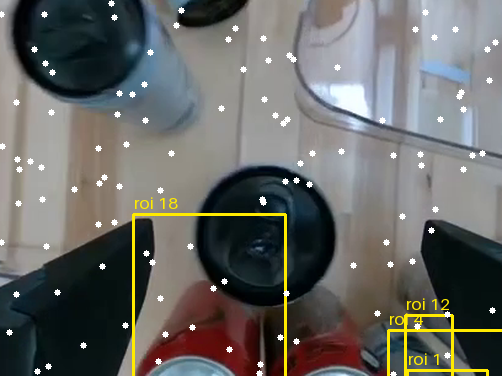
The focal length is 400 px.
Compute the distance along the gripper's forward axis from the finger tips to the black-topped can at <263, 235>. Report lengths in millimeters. 39 mm
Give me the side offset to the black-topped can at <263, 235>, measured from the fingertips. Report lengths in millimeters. left: 6 mm
